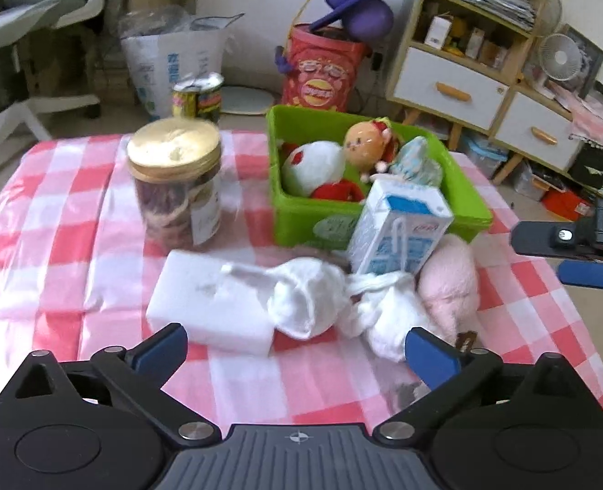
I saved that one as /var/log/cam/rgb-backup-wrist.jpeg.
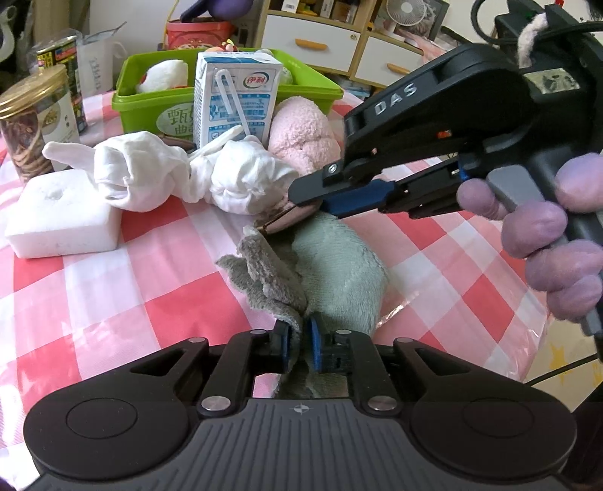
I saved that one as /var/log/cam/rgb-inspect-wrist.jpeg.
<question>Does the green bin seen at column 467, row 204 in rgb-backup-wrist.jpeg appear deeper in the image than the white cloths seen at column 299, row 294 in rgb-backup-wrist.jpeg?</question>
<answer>yep</answer>
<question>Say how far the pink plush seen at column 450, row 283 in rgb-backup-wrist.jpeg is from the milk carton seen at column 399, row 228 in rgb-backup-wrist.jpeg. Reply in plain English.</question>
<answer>About 6.9cm.</answer>
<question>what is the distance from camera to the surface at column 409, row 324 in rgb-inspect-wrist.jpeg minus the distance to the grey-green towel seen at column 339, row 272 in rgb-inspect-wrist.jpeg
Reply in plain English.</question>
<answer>The surface at column 409, row 324 in rgb-inspect-wrist.jpeg is 2.7cm farther back.</answer>
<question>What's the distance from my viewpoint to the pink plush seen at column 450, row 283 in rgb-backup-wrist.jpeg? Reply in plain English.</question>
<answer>It's roughly 27.6cm from the lens.</answer>
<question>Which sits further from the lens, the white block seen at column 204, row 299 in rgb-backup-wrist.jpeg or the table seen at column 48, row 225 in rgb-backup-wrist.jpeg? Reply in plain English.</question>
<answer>The table is further.</answer>
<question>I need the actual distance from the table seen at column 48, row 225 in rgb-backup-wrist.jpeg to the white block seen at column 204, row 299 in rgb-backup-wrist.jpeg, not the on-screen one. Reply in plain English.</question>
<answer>The distance is about 22.4cm.</answer>
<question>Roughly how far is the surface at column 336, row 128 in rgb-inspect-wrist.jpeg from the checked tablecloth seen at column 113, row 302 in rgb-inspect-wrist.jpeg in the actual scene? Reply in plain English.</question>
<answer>I'd say 33.2cm.</answer>
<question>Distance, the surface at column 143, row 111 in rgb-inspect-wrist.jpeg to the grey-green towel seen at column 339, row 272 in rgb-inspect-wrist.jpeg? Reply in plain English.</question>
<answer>Straight line: 22.0cm.</answer>
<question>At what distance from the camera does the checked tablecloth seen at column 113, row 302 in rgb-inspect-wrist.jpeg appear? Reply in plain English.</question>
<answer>That's 15.1cm.</answer>
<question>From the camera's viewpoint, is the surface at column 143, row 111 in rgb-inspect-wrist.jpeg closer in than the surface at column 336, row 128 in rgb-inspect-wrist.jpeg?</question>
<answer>yep</answer>
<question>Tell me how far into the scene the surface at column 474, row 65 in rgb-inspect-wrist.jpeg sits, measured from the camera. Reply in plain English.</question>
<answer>It's about 6.8cm away.</answer>
